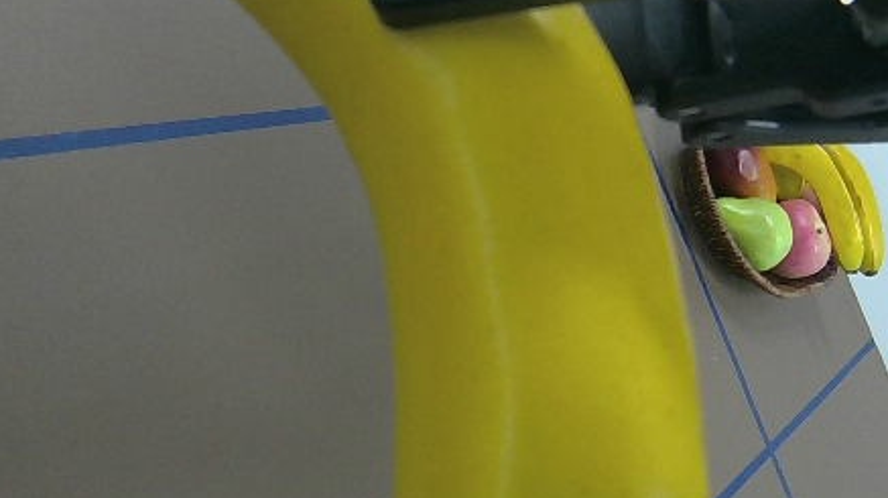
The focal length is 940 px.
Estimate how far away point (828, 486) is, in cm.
99.7
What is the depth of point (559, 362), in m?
0.13
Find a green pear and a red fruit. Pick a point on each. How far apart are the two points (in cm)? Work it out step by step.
Green pear: at (758, 222), depth ≈ 94.6 cm
Red fruit: at (813, 246), depth ≈ 98.0 cm
Offset across the image ≈ 7.2 cm
Depth offset = 98.0 - 94.6 = 3.4 cm
Straight-line distance = sqrt(offset across the image^2 + depth offset^2) = sqrt(7.2^2 + 3.4^2) = 8.0 cm
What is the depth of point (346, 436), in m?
0.55
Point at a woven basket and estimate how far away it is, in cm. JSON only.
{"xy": [700, 196], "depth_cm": 94.9}
